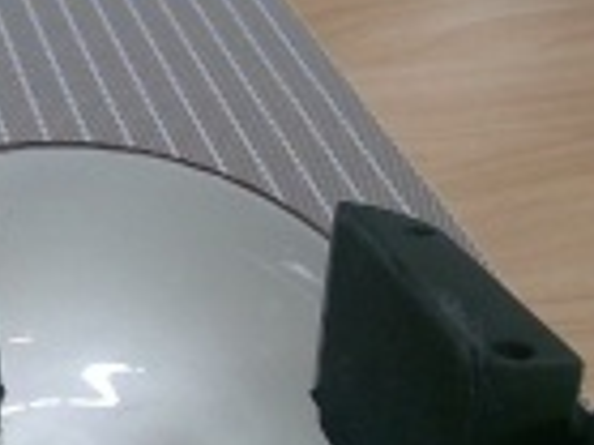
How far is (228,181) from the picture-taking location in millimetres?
179

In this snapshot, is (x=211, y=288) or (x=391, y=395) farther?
(x=211, y=288)

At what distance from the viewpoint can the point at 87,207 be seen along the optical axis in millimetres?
177

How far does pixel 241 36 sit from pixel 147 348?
0.614 feet

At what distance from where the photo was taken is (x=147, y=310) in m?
0.18

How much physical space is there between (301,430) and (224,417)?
1.6 cm

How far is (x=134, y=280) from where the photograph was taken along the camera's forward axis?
0.18 m

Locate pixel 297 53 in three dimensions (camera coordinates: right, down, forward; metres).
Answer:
(-0.002, -0.061, 0.349)

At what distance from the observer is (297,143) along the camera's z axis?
1.024ft

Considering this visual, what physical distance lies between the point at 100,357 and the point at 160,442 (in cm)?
2.3

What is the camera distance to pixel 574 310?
0.957 feet

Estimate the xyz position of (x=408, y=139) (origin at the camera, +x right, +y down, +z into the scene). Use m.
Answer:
(0.035, -0.028, 0.330)

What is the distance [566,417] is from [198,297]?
0.11 m

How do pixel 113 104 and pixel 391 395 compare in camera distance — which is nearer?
pixel 391 395

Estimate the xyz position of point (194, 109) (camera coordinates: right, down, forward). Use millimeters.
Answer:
(-35, -38, 312)

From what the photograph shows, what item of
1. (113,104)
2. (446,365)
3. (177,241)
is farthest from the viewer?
(113,104)

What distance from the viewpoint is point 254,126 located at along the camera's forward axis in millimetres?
314

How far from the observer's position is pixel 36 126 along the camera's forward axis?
11.25 inches

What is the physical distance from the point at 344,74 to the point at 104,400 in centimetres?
18.9

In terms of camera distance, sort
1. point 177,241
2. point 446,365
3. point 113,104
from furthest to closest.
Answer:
point 113,104 > point 177,241 > point 446,365

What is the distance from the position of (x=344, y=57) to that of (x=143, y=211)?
19.1 centimetres

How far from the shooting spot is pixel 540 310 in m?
0.29
